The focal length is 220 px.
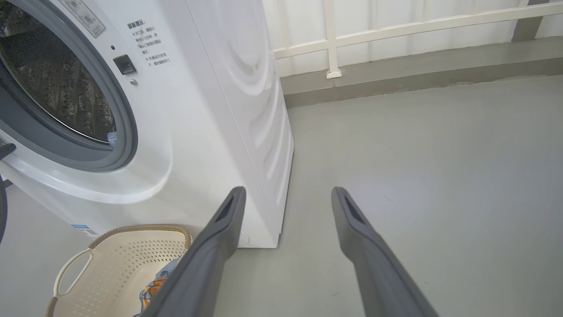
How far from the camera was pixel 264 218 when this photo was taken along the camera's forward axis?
1.430 ft

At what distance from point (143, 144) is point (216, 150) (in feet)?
0.469

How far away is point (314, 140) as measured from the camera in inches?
32.89

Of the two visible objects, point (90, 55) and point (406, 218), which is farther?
point (406, 218)

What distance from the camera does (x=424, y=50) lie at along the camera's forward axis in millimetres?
1032

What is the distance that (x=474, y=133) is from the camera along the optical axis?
0.657m

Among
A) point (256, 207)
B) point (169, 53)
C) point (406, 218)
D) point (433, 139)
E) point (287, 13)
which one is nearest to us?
point (169, 53)

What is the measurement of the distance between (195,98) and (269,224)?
30.5cm

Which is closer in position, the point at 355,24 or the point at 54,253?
the point at 54,253

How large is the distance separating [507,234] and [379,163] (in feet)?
1.057

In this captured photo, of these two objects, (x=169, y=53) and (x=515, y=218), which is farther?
(x=515, y=218)

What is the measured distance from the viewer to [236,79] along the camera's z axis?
1.166ft

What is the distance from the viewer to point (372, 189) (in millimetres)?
591

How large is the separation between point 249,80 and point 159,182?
258mm

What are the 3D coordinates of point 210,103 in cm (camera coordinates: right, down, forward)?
(-9.3, -7.2, 28.2)

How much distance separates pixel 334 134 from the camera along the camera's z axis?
83.4 centimetres

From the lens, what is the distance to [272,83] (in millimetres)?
574

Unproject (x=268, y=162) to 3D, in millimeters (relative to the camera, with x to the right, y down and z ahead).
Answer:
(-29, 10, 498)

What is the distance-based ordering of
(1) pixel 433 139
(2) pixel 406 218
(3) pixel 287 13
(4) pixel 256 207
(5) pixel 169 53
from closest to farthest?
(5) pixel 169 53 → (4) pixel 256 207 → (2) pixel 406 218 → (1) pixel 433 139 → (3) pixel 287 13

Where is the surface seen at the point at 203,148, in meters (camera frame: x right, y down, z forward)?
(-0.117, -0.014, 0.321)

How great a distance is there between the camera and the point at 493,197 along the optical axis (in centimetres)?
48.4

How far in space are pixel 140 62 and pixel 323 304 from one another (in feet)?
1.606

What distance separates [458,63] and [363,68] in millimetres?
391
